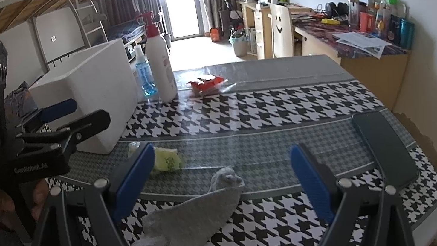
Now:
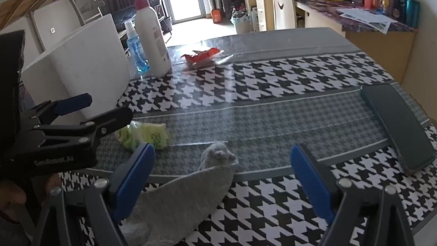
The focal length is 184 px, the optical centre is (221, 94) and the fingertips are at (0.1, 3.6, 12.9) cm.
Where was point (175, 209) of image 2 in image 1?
[191, 224]
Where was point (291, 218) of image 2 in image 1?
[289, 229]
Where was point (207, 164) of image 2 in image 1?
[218, 186]
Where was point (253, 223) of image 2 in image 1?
[258, 234]
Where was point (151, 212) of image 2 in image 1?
[169, 226]
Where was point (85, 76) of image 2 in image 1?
[98, 99]
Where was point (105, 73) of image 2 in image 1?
[116, 97]
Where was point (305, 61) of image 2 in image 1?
[302, 91]
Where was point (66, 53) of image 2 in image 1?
[81, 77]
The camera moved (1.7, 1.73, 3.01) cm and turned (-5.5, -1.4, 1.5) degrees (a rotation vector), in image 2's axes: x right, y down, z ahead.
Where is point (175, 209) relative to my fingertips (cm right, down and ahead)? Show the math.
Same point in image 1: (191, 224)
Lens distortion: too large to triangulate
Depth ≈ 14.2 cm
Right of the camera ≈ -4.3 cm
Down from the camera ≈ 10.7 cm
From the fingertips = (right, down, depth) − fingertips = (-4.3, 10.7, 14.2) − (0.1, 3.6, 12.9) = (-4.4, 7.1, 1.3) cm
Between the fingers? no
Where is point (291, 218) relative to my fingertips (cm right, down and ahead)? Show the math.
Same point in image 1: (289, 229)
Lens distortion: too large to triangulate
Depth ≈ 12.3 cm
Right of the camera ≈ 6.0 cm
Down from the camera ≈ 10.6 cm
From the fingertips = (right, down, depth) − fingertips = (6.0, 10.6, 12.3) − (0.1, 3.6, 12.9) = (5.9, 7.0, -0.6) cm
Between the fingers? no
